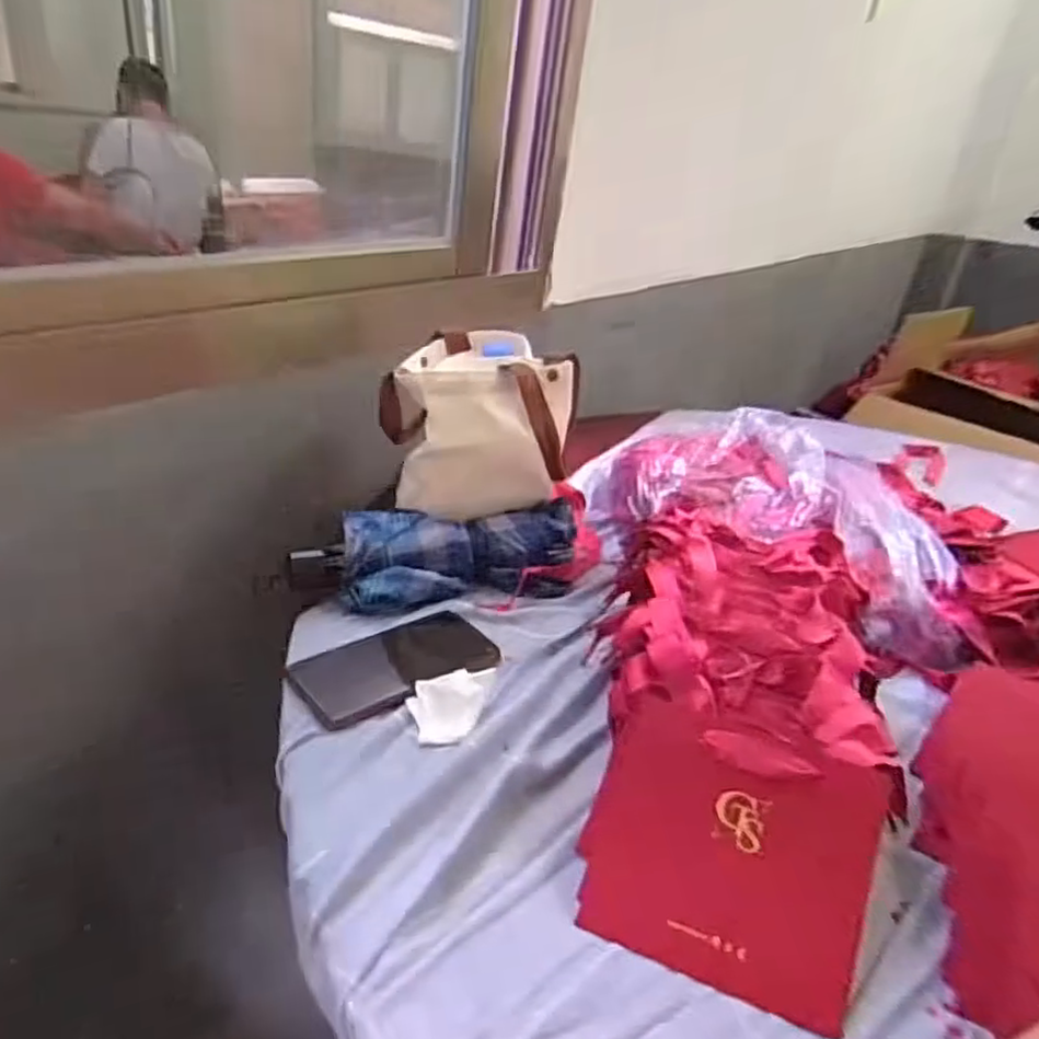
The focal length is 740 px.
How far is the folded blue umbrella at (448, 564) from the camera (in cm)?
69.2
